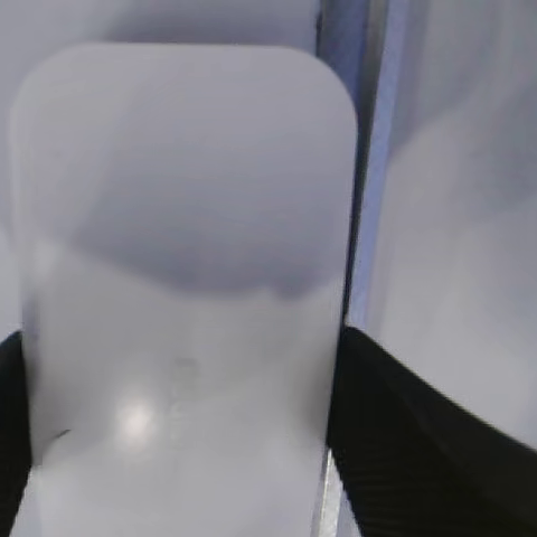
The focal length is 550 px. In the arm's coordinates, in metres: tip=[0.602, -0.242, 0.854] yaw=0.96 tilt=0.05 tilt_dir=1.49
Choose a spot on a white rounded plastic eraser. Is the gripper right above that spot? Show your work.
White rounded plastic eraser: at (184, 291)
Where the gripper would land: (183, 363)
Offset right in the image ≈ -0.001 m
Offset up in the image ≈ 0.026 m
Image right, in the arm's axes = (cos(yaw), sin(yaw)) = (cos(0.96), sin(0.96)) = (0.574, 0.819)
Image up, in the arm's axes = (-sin(yaw), cos(yaw)) = (-0.819, 0.574)
Move = offset right * image right + offset up * image up = -0.001 * (0.574, 0.819) + 0.026 * (-0.819, 0.574) = (-0.022, 0.014) m
New position = tip + move = (0.602, -0.242) + (-0.022, 0.014) = (0.580, -0.228) m
Distance to move = sqrt((-0.022)^2 + 0.014^2) = 0.026 m
Lined up (within 0.02 m)? 0.026 >= 0.02, so no
